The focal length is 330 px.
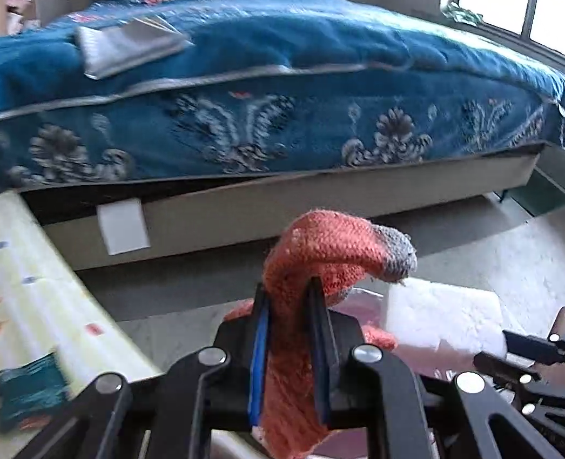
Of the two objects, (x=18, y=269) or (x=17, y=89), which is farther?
(x=17, y=89)

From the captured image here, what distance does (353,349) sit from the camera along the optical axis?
0.080 meters

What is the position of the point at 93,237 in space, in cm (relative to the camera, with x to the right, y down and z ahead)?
(-35.3, 1.8, 55.1)

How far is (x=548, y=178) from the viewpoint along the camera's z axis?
53.82 inches

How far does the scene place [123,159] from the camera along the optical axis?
0.470 m

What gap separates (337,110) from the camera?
1.747 feet

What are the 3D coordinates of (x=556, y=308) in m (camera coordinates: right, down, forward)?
(0.842, 0.256, 0.752)

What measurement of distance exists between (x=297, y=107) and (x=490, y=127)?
0.532 meters

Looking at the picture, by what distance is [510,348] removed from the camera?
198mm

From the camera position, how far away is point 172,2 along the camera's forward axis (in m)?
1.408

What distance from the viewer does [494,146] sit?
0.746m

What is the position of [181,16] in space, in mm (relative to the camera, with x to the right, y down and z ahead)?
(-208, -429, 553)

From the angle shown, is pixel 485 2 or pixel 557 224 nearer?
pixel 557 224

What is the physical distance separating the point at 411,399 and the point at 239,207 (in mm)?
601

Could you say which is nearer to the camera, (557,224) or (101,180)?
(101,180)

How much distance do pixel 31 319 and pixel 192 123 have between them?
1.153ft

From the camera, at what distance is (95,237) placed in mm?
554

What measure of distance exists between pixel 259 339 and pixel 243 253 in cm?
78.6

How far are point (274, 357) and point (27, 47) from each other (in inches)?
21.42

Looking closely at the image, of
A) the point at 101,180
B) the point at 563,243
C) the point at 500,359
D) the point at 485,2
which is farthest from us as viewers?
the point at 485,2

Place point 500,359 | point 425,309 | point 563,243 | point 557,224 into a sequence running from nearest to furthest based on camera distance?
1. point 500,359
2. point 425,309
3. point 563,243
4. point 557,224

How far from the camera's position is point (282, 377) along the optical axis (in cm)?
11.2

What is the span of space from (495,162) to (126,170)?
976mm
